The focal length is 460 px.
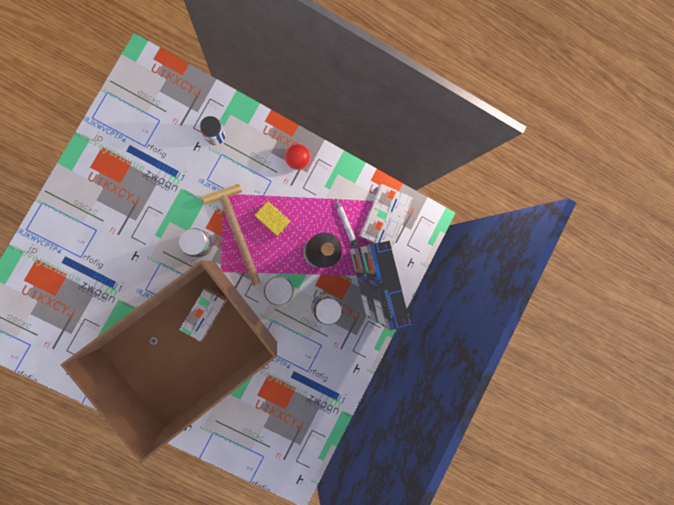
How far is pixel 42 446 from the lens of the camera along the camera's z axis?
212.5 cm

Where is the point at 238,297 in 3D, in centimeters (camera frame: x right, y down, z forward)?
(-26.9, 12.4, 125.8)

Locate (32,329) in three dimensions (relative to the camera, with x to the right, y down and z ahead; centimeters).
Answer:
(-84.0, 21.3, 126.5)

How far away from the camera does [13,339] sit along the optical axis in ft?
4.128

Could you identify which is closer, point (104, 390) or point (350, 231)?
point (104, 390)

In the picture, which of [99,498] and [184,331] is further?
[99,498]

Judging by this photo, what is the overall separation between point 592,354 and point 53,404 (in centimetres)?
272.4

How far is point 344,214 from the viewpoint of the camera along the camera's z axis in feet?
4.469

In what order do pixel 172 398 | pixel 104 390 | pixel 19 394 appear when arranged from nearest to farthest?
pixel 104 390 < pixel 172 398 < pixel 19 394

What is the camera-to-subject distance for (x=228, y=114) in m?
1.345

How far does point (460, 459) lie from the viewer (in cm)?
236.9

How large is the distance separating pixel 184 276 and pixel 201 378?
14.37 inches

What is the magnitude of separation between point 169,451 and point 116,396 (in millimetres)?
1190

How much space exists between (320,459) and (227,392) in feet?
1.380

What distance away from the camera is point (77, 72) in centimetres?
218.4

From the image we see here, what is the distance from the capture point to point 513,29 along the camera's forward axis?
2463mm

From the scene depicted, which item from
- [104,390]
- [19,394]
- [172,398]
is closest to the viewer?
[104,390]

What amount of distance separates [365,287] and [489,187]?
143.0cm

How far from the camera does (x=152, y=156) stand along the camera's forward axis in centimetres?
131.5

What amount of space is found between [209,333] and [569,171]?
210.7cm

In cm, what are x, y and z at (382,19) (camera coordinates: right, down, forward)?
(23.8, -120.6, 237.5)

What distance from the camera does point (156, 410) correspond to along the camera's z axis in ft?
4.255

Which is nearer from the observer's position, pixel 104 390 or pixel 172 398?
pixel 104 390
